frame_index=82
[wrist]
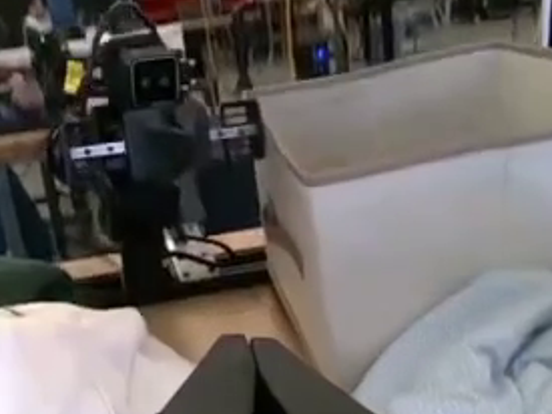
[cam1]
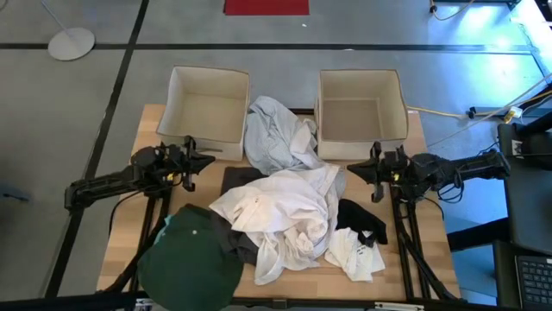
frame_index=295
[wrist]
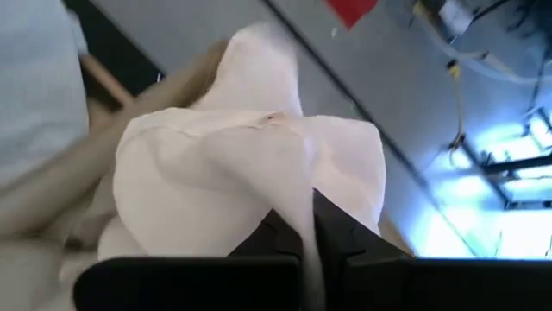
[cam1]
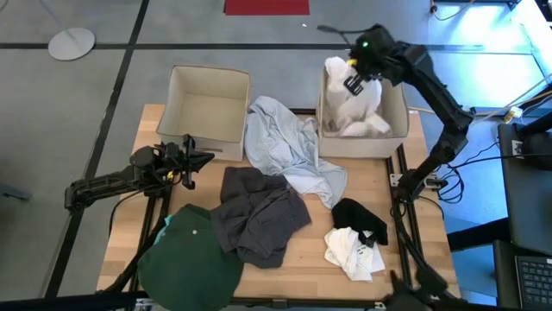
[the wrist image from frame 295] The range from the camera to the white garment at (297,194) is 3.7 in.
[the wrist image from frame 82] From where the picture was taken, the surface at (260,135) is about 24.0 in away.
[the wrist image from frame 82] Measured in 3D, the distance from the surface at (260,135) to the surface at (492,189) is 8.5 in.
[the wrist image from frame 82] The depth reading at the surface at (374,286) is 20.0 in.
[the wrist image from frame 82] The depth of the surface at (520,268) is 20.7 in.
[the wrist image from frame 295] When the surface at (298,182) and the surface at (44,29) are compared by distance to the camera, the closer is the surface at (298,182).
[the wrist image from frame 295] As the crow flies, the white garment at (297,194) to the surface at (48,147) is 16.1 in.
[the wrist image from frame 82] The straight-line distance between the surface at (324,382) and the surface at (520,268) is 18.8 in.
